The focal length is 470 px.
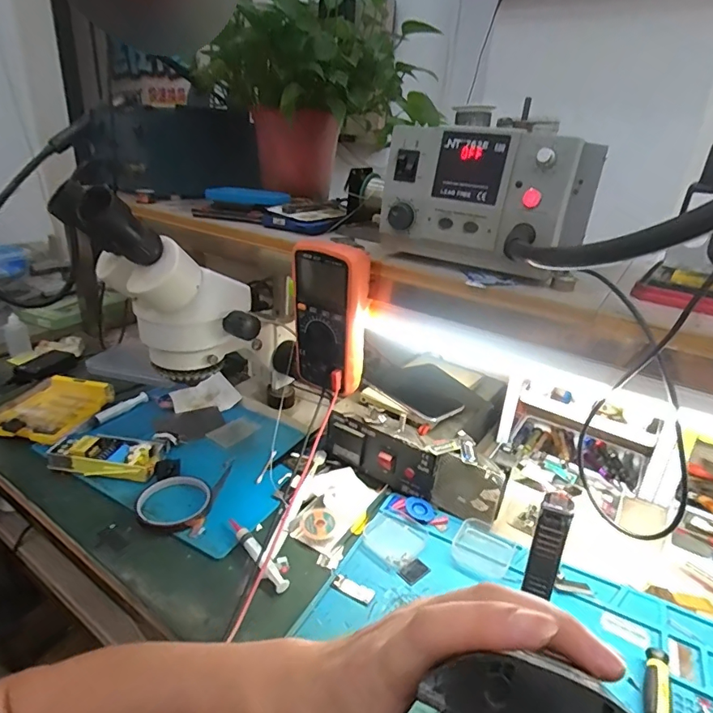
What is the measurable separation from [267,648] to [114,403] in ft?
1.93

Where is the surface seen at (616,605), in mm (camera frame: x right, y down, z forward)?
(270, 259, 491)

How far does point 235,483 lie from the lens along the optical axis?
624 mm

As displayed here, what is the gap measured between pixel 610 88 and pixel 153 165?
3.308 ft

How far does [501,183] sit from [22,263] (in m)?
1.08

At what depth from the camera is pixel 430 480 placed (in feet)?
1.92

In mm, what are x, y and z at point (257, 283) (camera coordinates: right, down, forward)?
(-213, -156, 1014)

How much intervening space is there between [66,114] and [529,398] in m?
1.31

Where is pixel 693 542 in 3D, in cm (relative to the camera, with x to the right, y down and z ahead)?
(42.1, 23.2, 59.1)

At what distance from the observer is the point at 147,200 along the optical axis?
0.79 m

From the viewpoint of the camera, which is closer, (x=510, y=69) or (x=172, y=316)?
(x=172, y=316)

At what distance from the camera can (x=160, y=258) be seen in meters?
0.49

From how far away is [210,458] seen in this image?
65.8 centimetres

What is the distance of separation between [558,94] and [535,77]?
79 mm

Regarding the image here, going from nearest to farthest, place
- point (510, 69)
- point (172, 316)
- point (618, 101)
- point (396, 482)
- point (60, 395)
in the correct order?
point (172, 316), point (396, 482), point (60, 395), point (618, 101), point (510, 69)

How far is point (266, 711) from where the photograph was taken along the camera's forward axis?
0.25m

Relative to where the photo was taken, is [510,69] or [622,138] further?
[510,69]

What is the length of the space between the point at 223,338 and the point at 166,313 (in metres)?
0.07

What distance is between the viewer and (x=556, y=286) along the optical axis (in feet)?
1.59

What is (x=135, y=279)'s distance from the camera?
0.49m

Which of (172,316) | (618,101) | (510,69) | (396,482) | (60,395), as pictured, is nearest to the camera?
(172,316)

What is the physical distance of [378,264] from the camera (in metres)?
0.55

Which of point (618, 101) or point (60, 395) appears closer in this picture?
point (60, 395)
